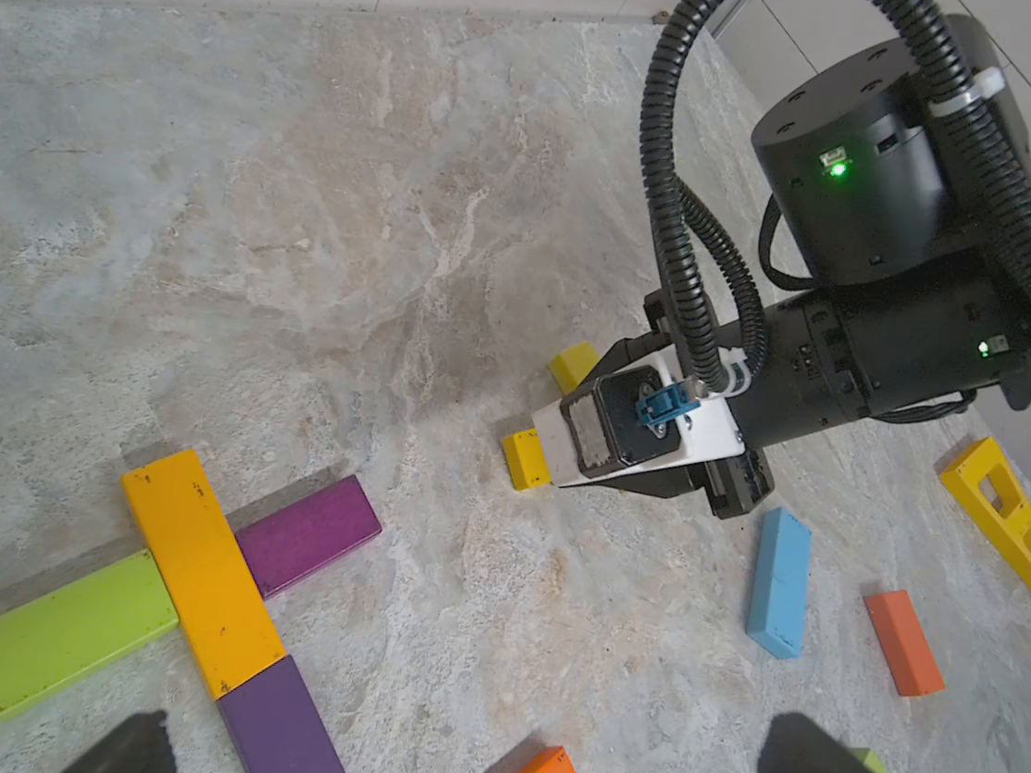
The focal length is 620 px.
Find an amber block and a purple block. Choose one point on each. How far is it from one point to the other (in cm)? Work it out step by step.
Amber block: pixel (204, 568), depth ≈ 24.1 cm
Purple block: pixel (308, 531), depth ≈ 26.5 cm
Gap across the image ≈ 3.5 cm
Depth gap = 26.5 - 24.1 = 2.4 cm
Total distance = √(gap across the image² + depth gap²) = √(3.5² + 2.4²) = 4.2 cm
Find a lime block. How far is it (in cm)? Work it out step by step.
Position in the image: (70, 631)
Edge pixels: (50, 593), (89, 673)
Size in pixels = √((89 - 50)² + (673 - 593)²) = 89 px
True size ≈ 3.0 cm
Distance = focal length × true size / size in pixels = 620 × 3.0 / 89 = 20.9 cm
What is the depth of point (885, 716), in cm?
38.3
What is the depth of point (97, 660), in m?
0.215
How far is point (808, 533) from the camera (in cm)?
40.1
